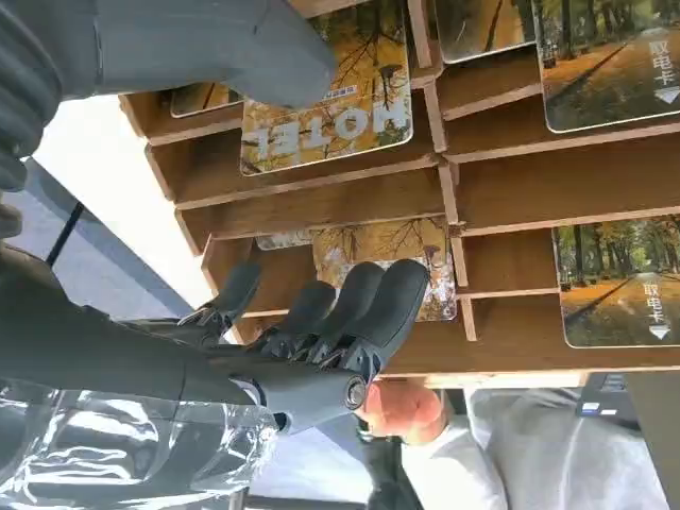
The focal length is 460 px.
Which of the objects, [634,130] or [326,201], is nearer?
[634,130]

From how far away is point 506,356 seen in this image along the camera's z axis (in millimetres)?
175

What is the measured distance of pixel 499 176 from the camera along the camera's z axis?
0.163 m

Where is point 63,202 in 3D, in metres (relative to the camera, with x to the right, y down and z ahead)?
(-0.872, -0.166, 1.423)

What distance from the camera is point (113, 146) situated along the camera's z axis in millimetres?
278

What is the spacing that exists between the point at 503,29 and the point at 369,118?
0.047m

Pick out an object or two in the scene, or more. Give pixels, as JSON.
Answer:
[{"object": "card", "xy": [333, 105]}]

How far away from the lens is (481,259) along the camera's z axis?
0.171 metres

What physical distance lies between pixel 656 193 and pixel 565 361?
65 mm

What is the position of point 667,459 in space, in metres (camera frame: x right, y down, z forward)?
(0.218, 0.136, 0.306)

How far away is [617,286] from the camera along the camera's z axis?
0.151 metres

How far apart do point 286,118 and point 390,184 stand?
0.051 meters

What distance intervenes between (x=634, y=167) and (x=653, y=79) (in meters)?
0.042

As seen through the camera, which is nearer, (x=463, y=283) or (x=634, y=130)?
(x=634, y=130)

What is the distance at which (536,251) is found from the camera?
0.550 ft

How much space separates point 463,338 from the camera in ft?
0.602

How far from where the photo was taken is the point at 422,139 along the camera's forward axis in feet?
0.487

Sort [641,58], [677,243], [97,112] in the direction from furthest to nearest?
1. [97,112]
2. [677,243]
3. [641,58]
